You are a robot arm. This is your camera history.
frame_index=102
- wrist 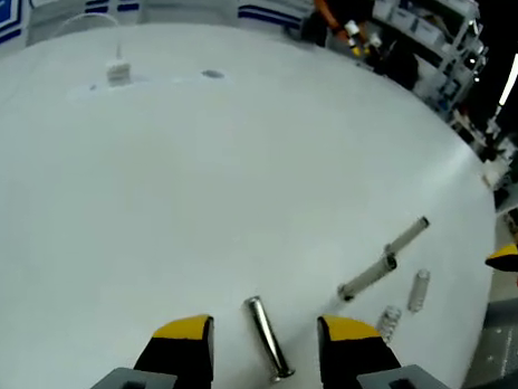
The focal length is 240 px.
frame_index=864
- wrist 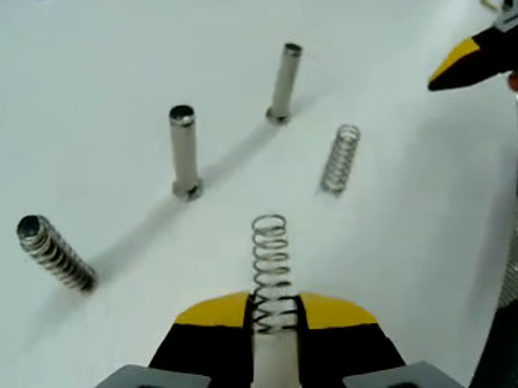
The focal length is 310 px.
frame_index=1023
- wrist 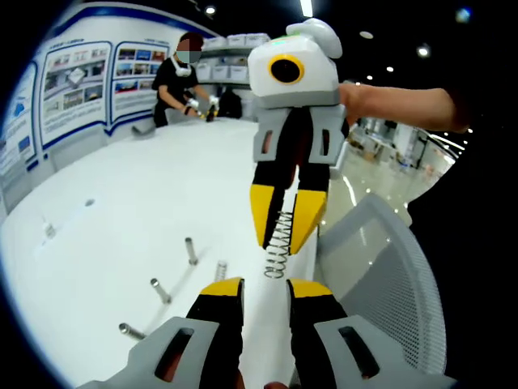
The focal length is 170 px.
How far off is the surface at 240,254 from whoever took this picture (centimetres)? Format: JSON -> {"value_cm": 29.9}
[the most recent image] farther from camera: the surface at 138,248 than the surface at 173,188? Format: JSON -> {"value": false}
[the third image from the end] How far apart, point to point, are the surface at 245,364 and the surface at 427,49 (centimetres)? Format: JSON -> {"value_cm": 263.6}
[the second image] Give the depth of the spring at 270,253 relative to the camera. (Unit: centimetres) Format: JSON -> {"value_cm": 16.1}
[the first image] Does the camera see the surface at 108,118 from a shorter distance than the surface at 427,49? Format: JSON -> {"value": true}
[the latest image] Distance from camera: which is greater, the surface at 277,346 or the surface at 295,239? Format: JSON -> {"value": "surface at 277,346"}
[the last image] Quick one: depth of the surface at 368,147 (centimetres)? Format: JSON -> {"value_cm": 457.2}
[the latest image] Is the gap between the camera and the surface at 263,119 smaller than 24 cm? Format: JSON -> {"value": true}
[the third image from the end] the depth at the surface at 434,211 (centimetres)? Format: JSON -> {"value_cm": 32.0}
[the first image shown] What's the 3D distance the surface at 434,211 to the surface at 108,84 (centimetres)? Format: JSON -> {"value_cm": 56.9}
